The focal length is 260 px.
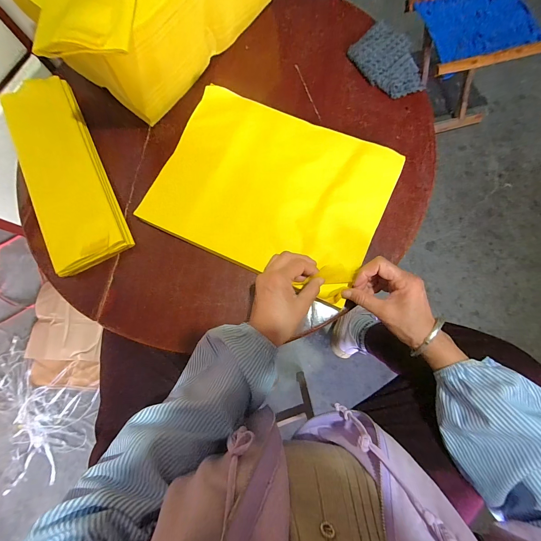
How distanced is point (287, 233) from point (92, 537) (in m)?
0.375

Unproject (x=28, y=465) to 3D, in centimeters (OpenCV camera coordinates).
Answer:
(-77.8, 62.9, 85.1)

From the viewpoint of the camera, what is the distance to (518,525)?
0.236 m

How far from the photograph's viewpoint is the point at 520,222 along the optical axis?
3.124ft

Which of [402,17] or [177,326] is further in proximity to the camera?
[402,17]

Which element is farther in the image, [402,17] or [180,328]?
[402,17]

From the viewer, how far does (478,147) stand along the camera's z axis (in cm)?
105.9

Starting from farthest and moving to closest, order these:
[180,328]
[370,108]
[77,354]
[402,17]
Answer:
[402,17]
[77,354]
[370,108]
[180,328]

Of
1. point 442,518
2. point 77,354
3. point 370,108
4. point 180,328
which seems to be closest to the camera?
point 442,518

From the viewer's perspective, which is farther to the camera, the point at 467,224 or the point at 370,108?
the point at 467,224

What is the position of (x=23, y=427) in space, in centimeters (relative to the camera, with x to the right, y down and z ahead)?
(-78.2, 49.6, 83.6)

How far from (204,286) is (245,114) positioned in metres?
0.303

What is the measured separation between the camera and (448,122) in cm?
103.2

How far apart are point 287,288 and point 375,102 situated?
0.393 meters

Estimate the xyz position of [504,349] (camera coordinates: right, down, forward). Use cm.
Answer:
(34.0, 11.4, 38.3)

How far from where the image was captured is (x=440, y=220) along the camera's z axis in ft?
3.128

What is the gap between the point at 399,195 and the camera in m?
0.439

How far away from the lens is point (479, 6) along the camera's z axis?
31.04 inches

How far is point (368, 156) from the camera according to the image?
425 millimetres

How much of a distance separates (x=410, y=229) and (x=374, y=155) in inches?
5.24

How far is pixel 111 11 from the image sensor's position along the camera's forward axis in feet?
1.096

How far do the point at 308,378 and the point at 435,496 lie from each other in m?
0.700

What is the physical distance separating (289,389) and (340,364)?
0.183 m
